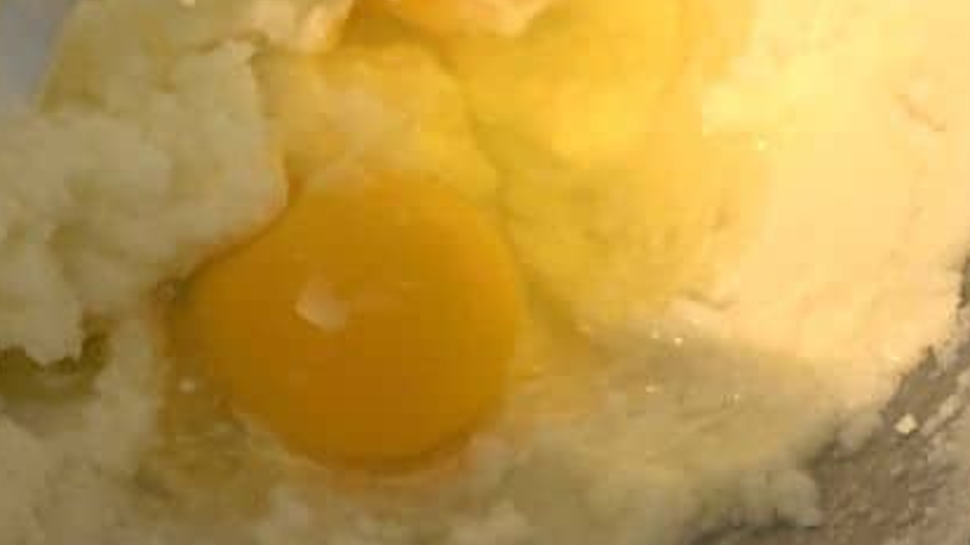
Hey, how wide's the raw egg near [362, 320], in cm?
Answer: 3.9
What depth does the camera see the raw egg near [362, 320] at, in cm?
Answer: 33.2
